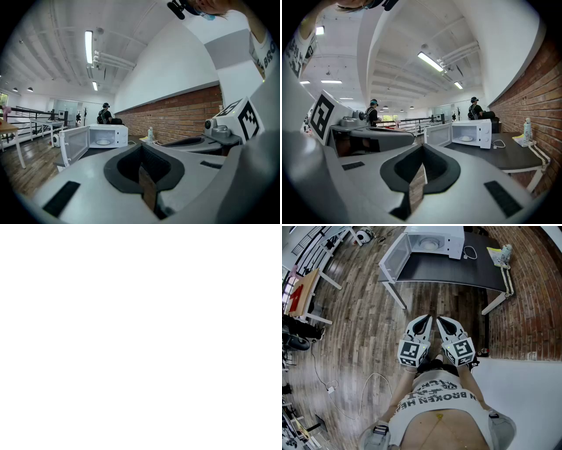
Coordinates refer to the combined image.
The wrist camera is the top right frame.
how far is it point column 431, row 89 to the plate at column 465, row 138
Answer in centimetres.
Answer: 491.0 centimetres
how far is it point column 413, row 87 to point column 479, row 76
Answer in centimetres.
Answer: 430.2 centimetres
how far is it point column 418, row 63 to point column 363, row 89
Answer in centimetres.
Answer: 244.3 centimetres
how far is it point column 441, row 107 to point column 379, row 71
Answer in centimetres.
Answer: 472.1 centimetres
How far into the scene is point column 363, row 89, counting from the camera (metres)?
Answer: 1.841 metres
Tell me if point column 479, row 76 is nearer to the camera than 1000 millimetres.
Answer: nope
